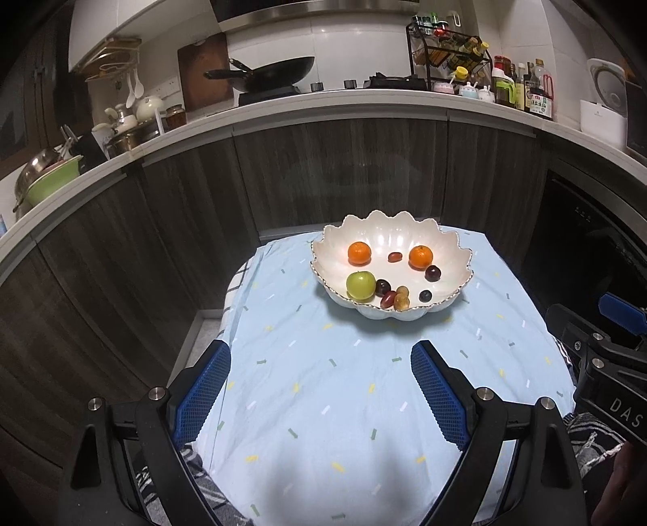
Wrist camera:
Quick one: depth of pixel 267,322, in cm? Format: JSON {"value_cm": 39.2}
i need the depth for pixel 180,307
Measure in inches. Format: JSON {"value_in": 34.3}
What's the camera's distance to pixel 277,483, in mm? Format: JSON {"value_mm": 198}
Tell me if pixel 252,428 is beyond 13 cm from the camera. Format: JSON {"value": true}
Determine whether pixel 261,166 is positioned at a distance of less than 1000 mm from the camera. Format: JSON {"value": true}
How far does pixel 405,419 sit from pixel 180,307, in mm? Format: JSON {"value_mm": 906}
